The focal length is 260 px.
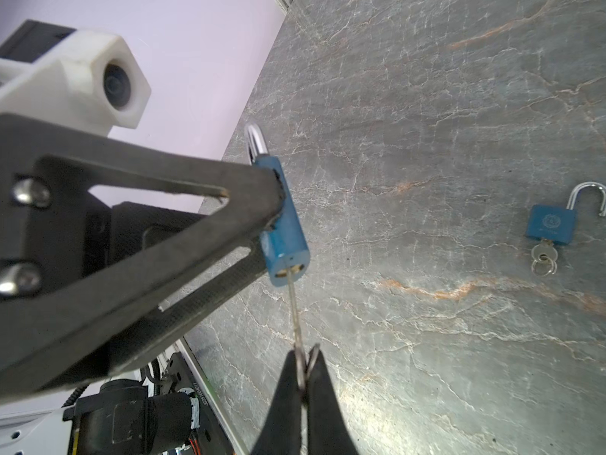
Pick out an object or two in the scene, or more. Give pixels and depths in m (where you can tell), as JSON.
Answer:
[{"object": "padlock", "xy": [285, 232], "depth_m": 0.083}, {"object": "grey stone table", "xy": [446, 99], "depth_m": 0.280}, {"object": "thin silver key", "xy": [294, 315]}]

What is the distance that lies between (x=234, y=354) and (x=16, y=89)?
35.5 centimetres

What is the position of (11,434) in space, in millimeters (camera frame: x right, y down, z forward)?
(-281, 186, 251)

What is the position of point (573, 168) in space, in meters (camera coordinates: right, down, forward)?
(0.214, -0.044, 0.201)

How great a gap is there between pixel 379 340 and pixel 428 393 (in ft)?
0.177

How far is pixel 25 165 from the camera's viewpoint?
65 millimetres

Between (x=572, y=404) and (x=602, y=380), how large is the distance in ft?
0.076

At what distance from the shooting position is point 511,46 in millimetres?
252

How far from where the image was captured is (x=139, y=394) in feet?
1.028

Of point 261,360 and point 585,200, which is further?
point 261,360

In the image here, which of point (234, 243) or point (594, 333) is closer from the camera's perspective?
point (234, 243)

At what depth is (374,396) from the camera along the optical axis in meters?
0.246

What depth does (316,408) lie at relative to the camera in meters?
0.068

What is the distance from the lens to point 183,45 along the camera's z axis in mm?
500

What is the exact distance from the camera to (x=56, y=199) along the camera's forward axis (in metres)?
0.070

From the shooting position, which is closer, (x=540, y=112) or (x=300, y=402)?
(x=300, y=402)

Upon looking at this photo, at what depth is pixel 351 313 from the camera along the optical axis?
0.923 feet

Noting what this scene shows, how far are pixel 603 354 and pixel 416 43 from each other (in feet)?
1.125
